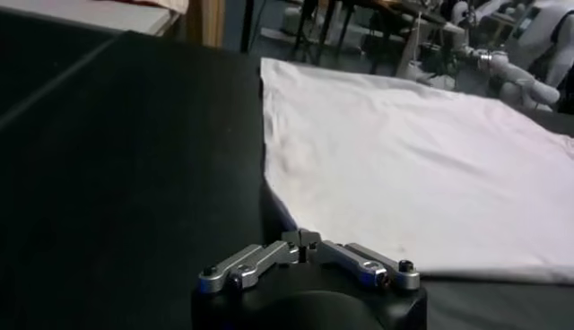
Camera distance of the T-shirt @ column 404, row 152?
roughly 0.402 metres
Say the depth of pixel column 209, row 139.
roughly 0.342 metres
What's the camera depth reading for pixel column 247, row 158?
roughly 0.331 metres
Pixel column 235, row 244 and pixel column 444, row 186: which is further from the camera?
pixel column 444, row 186
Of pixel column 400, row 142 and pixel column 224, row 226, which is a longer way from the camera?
pixel column 400, row 142
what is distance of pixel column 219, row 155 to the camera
roughly 0.324 metres
